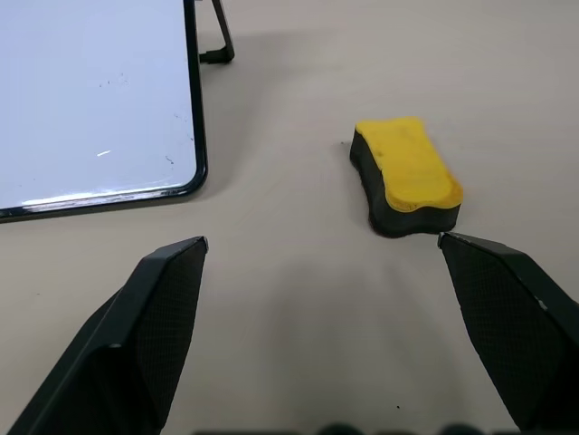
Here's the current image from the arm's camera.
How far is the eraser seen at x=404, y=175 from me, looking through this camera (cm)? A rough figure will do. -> 16
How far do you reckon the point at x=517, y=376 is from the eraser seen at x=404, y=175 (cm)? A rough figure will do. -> 10
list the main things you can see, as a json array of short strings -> ["whiteboard", "eraser", "table", "gripper fingers"]
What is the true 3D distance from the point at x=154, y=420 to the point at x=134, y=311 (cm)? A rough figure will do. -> 2
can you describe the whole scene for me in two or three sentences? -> a pale tabletop is seen from above, with two dark gripper fingers reaching in from the bottom corners. a white board with a black frame is partly in view at the top left, and a yellow and black eraser sits on the right. the middle of the table is mostly bare, with soft shadows on it.
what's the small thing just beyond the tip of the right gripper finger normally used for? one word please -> erasing
